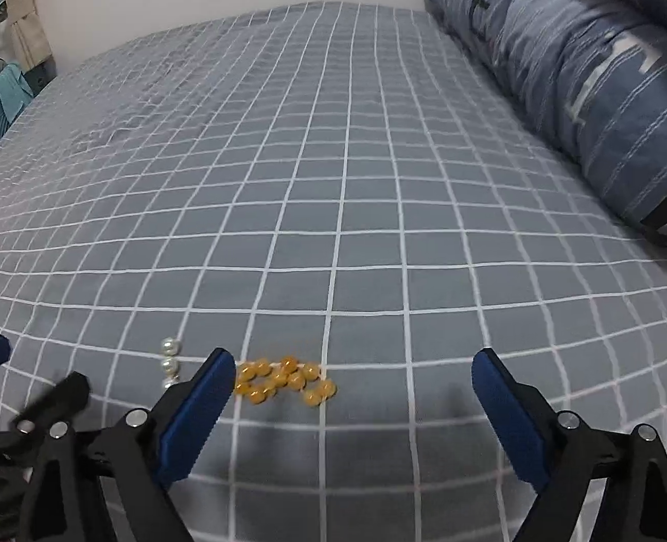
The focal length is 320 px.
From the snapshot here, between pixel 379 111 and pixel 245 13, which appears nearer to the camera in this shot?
pixel 379 111

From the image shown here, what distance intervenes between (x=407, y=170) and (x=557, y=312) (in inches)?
7.53

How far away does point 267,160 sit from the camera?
1.038 feet

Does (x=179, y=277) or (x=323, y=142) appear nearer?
(x=179, y=277)

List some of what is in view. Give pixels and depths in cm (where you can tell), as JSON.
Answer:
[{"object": "rolled blue striped quilt", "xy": [605, 60]}, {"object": "yellow bead bracelet", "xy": [285, 381]}, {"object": "grey checked bed cover", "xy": [348, 190], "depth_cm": 27.7}]

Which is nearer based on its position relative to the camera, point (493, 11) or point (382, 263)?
point (382, 263)

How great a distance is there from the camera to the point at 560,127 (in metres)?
0.30

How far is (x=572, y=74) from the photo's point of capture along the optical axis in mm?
231

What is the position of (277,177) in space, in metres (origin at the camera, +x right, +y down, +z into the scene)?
(-0.056, -0.090, 0.296)

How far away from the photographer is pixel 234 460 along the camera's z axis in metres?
0.14

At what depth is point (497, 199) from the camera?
263 mm

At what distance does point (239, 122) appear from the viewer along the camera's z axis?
1.264ft

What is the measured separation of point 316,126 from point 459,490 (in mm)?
386

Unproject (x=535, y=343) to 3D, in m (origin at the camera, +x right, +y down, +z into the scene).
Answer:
(0.128, 0.047, 0.169)

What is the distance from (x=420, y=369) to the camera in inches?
6.75

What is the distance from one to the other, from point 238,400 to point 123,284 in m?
0.14

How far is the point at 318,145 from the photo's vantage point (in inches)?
13.03

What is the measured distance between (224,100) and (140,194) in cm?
23.6
